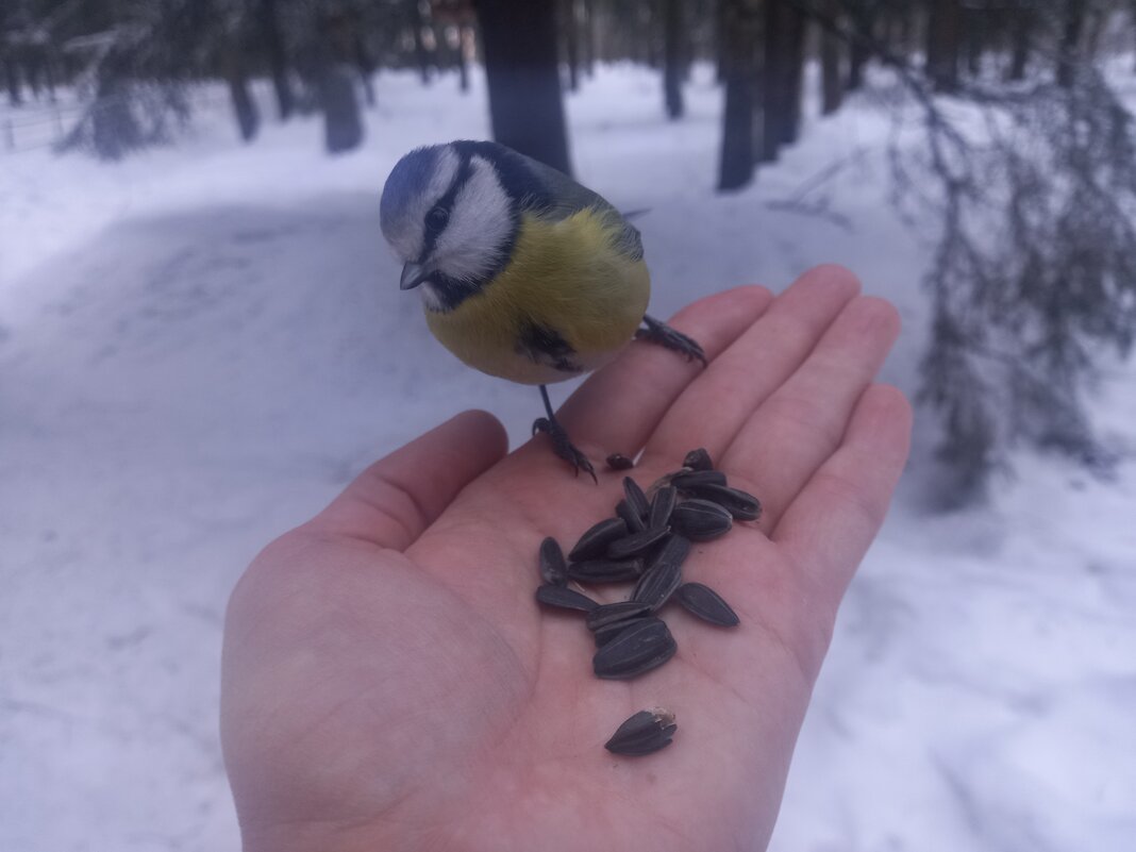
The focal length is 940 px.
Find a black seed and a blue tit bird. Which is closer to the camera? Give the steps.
Black seed: at (731, 501), depth ≈ 19.9 cm
Blue tit bird: at (520, 268), depth ≈ 17.6 cm
Depths: 17.6 < 19.9
Answer: blue tit bird
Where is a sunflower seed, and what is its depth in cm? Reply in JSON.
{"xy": [635, 651], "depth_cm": 16.4}
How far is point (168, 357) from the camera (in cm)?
27.4
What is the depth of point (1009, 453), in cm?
29.1
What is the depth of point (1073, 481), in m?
0.288
